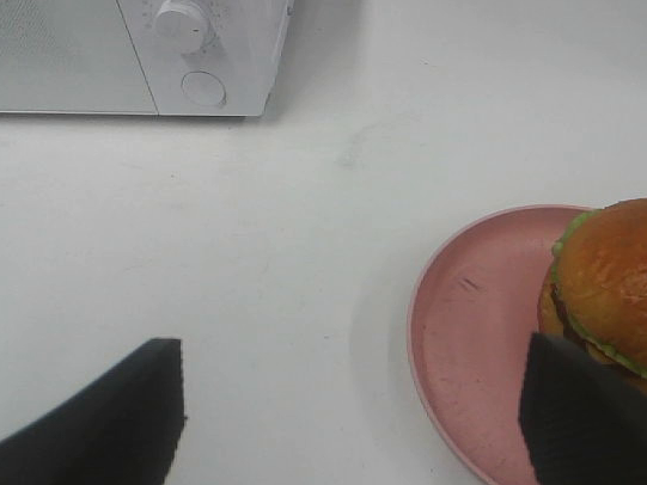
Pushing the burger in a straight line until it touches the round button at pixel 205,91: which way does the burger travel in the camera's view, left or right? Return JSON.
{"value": "left"}

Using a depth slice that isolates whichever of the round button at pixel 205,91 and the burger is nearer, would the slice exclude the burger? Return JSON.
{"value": "no"}

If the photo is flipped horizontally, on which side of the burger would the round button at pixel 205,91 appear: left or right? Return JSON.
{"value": "right"}

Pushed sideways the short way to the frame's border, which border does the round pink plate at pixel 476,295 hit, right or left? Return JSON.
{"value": "right"}

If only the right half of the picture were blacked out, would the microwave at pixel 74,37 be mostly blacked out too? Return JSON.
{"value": "no"}

